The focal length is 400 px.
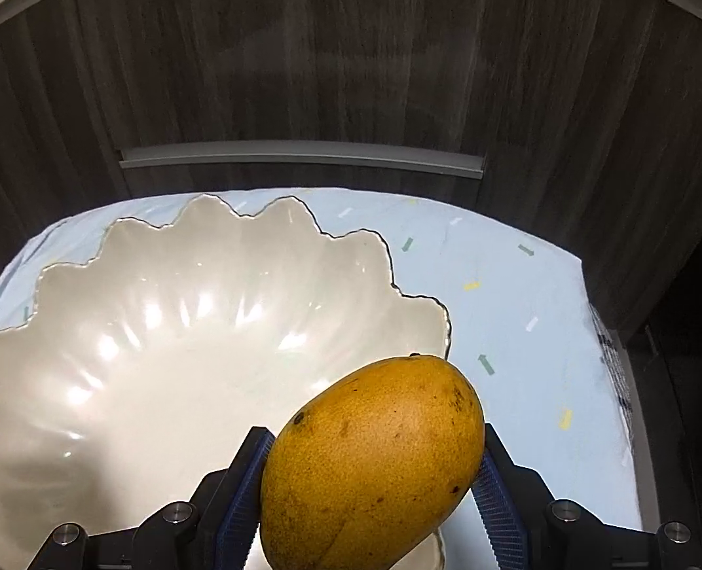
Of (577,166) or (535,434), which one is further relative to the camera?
(577,166)

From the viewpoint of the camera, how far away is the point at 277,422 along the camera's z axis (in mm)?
220

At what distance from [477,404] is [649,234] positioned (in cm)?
65.8

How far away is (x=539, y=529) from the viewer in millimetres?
63

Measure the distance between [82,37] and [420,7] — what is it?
1.558ft

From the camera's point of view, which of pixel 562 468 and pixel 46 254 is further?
pixel 46 254

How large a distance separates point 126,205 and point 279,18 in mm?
284

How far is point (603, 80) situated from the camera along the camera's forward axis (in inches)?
15.64

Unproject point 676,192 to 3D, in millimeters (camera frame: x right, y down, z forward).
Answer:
(505, -163, 475)

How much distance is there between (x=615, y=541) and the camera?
0.186 feet

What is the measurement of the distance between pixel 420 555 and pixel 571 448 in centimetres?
13.0

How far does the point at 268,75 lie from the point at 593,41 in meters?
0.41

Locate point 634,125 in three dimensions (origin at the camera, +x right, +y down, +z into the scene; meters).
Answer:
(0.384, -0.233, 0.427)

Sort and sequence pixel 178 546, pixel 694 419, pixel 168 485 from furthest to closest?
pixel 694 419
pixel 168 485
pixel 178 546

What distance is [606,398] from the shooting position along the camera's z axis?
0.712 feet

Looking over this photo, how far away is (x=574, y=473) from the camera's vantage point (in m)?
0.19

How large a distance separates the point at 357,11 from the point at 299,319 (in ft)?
1.24

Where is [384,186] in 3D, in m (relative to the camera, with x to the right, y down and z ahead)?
(0.048, -0.145, 0.582)

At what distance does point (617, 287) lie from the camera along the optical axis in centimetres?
64.8

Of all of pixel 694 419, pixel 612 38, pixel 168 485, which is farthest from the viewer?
pixel 694 419

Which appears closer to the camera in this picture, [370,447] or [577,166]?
[370,447]

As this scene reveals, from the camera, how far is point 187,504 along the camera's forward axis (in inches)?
2.83

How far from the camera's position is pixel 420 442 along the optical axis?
0.280 ft
